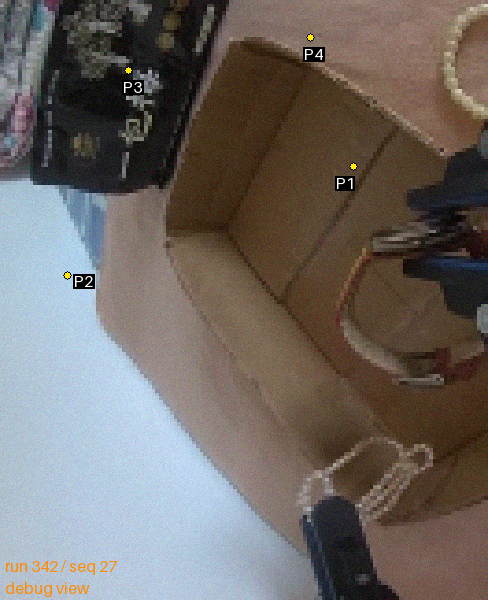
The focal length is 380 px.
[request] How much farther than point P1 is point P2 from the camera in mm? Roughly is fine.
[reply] Something like 488 mm.
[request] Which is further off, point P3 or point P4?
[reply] I think point P3.
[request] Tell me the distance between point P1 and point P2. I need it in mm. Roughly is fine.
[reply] Roughly 643 mm.
